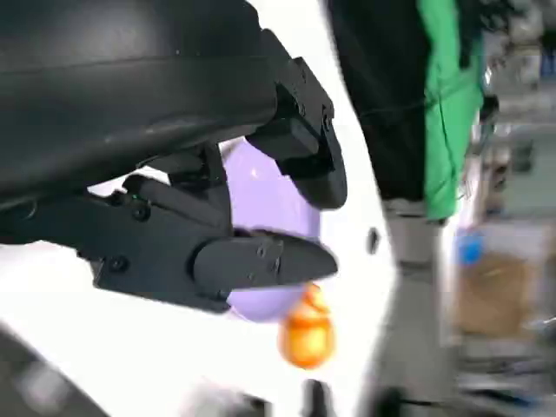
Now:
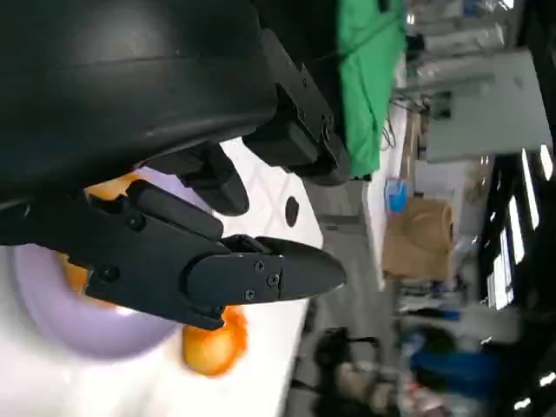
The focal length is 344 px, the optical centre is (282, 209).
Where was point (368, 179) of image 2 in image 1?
[442, 223]
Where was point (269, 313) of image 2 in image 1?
[346, 332]
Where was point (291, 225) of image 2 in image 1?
[370, 253]
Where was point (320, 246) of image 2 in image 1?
[392, 282]
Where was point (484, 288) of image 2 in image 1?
out of view
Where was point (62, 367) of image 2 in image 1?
[206, 316]
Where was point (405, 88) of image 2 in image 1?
[479, 143]
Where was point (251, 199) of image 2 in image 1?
[342, 220]
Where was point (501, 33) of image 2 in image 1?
out of view
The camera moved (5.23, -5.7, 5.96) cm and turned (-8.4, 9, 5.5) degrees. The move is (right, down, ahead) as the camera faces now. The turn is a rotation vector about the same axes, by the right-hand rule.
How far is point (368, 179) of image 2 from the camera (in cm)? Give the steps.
Match in image 1: (442, 223)
Lens distortion: small
Corrected for the turn = (442, 223) rotated by (8.4, -9, -5.5) degrees = (379, 161)
Disparity in y = 161 - 179 = -18 px
Pixels from centre = 161 - 209 = -48 px
Depth = (focal length * move down - pixels from centre * move ahead) / disparity = (344 * (-5.7) - (-48) * 5.96) / (-18) = (-1960.8 - (-286.08)) / (-18) = -1674.72 / (-18) = 93.0 cm
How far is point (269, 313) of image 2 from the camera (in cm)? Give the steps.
Match in image 1: (346, 332)
Lens distortion: small
Corrected for the turn = (346, 332) rotated by (8.4, -9, -5.5) degrees = (298, 272)
Disparity in y = 272 - 313 = -41 px
Pixels from centre = 272 - 209 = 63 px
Depth = (focal length * move down - pixels from centre * move ahead) / disparity = (344 * (-5.7) - 63 * 5.96) / (-41) = (-1960.8 - 375.48) / (-41) = -2336.28 / (-41) = 57.0 cm
